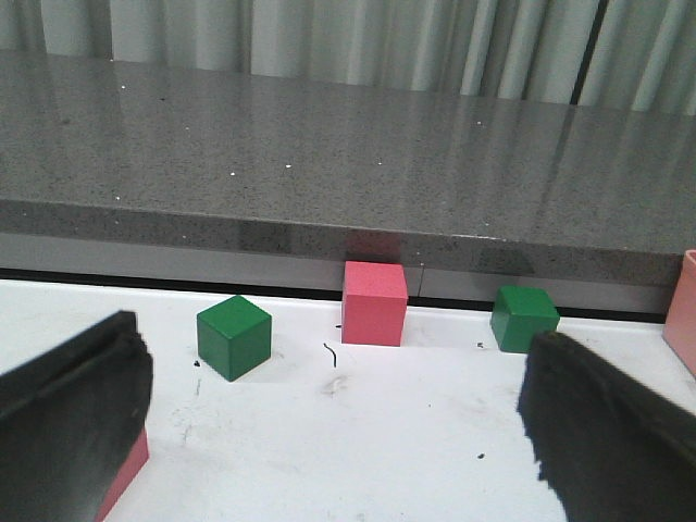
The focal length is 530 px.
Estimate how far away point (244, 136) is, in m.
0.749
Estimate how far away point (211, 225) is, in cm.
54.3
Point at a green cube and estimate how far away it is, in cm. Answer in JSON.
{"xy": [233, 326], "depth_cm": 46.0}
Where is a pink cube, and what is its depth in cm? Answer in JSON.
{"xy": [375, 294], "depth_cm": 50.1}
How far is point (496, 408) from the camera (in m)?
0.470
